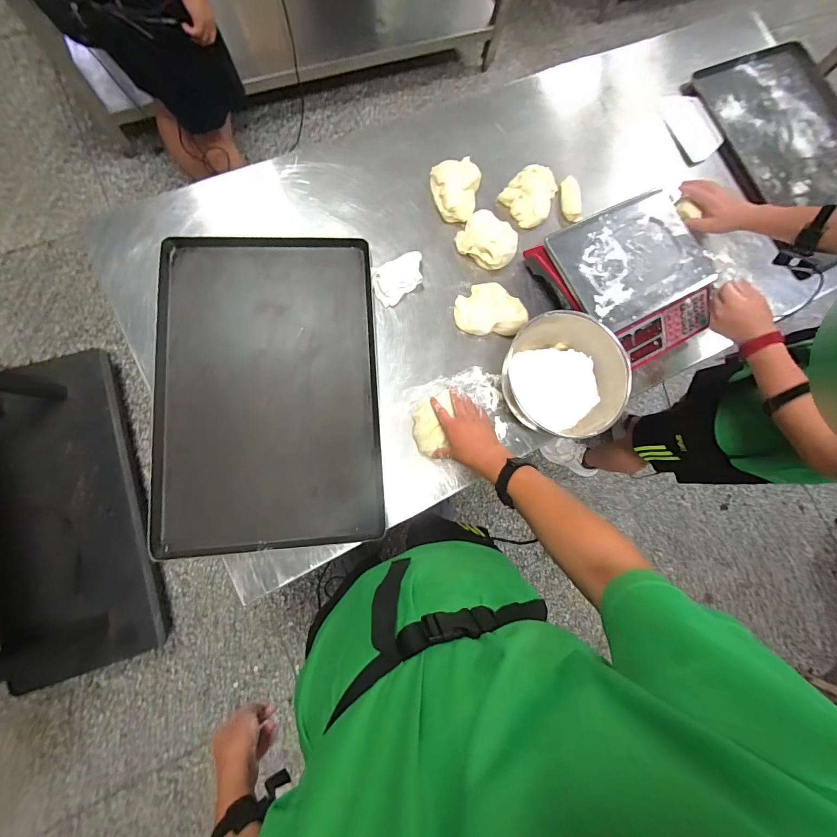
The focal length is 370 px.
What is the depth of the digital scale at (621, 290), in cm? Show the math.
Edges: (589, 217), (672, 349)
Physical span ≈ 32.3 cm
Span in the image = √((672 − 589)² + (349 − 217)²) = 156 px
Distance from the camera = focal length × physical span ÷ span in the image = 370 × 32.3 ÷ 156 = 76.6 cm
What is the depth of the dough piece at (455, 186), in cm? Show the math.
Edges: (455, 159), (455, 224)
Physical span ≈ 13.8 cm
Span in the image = 224 − 159 = 65 px
Distance from the camera = focal length × physical span ÷ span in the image = 370 × 13.8 ÷ 65 = 78.6 cm
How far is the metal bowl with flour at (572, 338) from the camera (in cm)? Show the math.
Edges: (500, 376), (631, 376)
Physical span ≈ 25.1 cm
Span in the image = 631 − 500 = 131 px
Distance from the camera = focal length × physical span ÷ span in the image = 370 × 25.1 ÷ 131 = 70.9 cm
